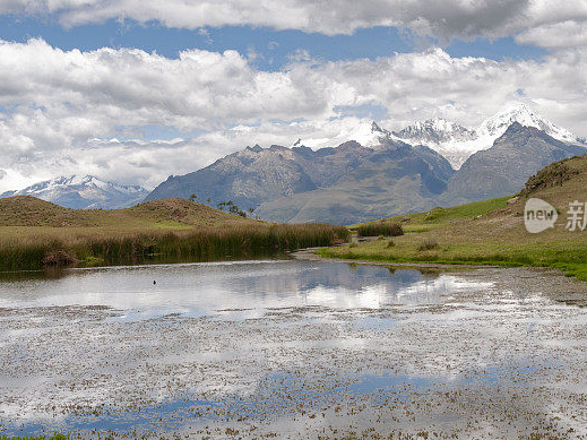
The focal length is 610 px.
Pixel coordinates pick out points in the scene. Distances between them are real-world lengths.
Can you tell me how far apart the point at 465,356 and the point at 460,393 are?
15.1ft

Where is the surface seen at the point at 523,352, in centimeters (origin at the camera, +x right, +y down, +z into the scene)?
(841, 484, 2188)

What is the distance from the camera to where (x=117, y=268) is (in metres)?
69.8

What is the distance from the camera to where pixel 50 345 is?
27408mm

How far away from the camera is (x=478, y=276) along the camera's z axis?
1922 inches

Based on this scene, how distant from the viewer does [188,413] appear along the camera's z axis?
16749mm

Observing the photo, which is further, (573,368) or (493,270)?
(493,270)

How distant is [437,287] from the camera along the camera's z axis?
43715 mm

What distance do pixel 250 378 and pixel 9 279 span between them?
46.8 metres

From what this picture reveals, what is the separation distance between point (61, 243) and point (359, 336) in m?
61.6

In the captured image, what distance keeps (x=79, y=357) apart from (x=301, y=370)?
9.56 meters

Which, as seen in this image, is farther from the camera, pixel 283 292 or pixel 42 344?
pixel 283 292

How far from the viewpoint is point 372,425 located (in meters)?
14.9

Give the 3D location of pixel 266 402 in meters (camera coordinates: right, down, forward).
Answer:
(-0.76, 5.18, 17.38)

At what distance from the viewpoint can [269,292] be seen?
44.9 metres

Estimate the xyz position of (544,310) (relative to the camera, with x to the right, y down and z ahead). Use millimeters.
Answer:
(13058, 4701, 30995)

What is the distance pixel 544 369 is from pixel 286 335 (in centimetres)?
1174

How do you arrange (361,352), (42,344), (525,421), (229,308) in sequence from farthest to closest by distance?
(229,308) → (42,344) → (361,352) → (525,421)

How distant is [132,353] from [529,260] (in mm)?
41615

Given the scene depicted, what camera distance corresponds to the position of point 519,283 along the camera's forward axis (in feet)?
140

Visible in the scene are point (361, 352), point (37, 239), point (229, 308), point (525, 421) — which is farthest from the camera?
point (37, 239)

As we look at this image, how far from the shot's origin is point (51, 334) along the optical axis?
30324 mm

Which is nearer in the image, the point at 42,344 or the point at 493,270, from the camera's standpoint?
the point at 42,344
